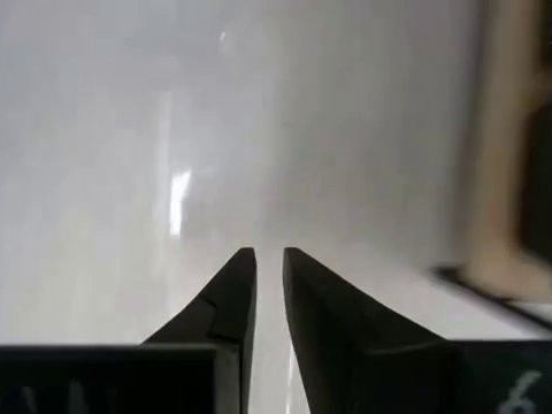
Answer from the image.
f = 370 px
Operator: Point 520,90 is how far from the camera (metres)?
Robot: 0.248 metres
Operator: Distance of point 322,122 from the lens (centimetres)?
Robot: 28.1 centimetres
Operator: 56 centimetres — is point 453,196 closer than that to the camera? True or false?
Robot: True
